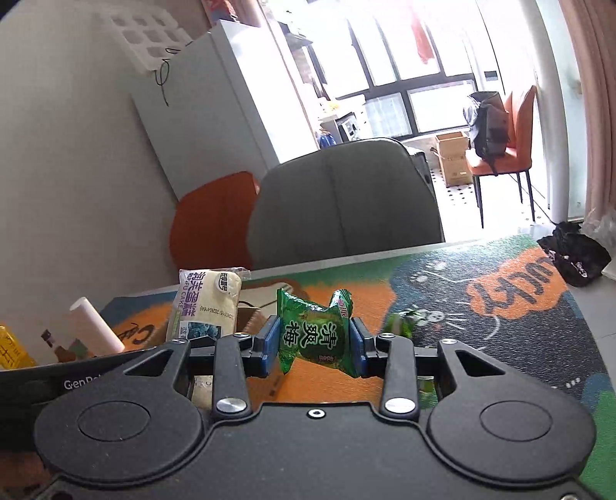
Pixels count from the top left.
**need distance the small green wrapper seen at (400, 323) to the cake packet seen at (206, 304)
[inches] Round it.**
As the crow flies, the small green wrapper seen at (400, 323) to the cake packet seen at (206, 304) is 8 inches.

**Guess how far the green plum candy packet seen at (314, 331) is from the lens. [inches] Round it.**
From where the picture was taken, the green plum candy packet seen at (314, 331) is about 5 inches away.

**Tell me the distance from the viewpoint to the spot at (437, 218). [inches] Round it.**
The spot at (437, 218) lies at roughly 22 inches from the camera.

**How far off is the worktop seen at (501, 319) from whoever took this picture? [inches] Round it.**
Looking through the camera, the worktop seen at (501, 319) is about 11 inches away.

**Is the cake packet seen at (206, 304) nearer to the point the photo was taken from than the small green wrapper seen at (400, 323)?**
Yep.

**Camera-to-white roll seen at (96, 327) range? [inches] Round it.**
As far as I can tell, the white roll seen at (96, 327) is 18 inches from the camera.

